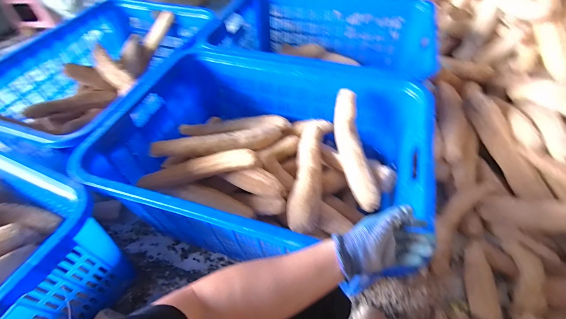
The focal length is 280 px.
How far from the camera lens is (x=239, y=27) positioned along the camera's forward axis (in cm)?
125.2

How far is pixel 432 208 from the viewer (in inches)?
21.55

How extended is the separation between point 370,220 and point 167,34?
47.55 inches

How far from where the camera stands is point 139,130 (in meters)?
0.871

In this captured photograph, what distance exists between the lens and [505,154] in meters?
0.885

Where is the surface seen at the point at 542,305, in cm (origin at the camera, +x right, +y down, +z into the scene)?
(67.0, 37.7, 72.9)

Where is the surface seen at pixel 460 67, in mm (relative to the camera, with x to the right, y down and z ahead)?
(699, -364, 1114)

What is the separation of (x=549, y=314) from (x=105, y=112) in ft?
4.147

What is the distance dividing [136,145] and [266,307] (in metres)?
0.698

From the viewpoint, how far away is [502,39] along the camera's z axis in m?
1.170

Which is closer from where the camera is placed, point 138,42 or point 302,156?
point 302,156

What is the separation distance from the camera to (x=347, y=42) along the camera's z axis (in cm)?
142.6

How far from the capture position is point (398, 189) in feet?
2.410

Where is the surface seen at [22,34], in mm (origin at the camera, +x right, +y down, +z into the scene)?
(-1707, -822, 1851)

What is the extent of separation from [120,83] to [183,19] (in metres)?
0.422

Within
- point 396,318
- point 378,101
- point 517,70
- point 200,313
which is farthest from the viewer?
point 517,70

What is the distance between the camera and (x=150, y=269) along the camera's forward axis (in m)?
0.905

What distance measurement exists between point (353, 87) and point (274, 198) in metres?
0.427

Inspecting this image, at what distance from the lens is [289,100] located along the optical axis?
980mm

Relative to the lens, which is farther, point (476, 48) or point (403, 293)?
point (476, 48)

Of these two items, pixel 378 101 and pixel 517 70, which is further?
pixel 517 70

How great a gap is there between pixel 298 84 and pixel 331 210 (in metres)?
0.413

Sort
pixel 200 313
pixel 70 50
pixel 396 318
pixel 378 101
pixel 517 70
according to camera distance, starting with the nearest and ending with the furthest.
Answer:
pixel 200 313 < pixel 396 318 < pixel 378 101 < pixel 517 70 < pixel 70 50
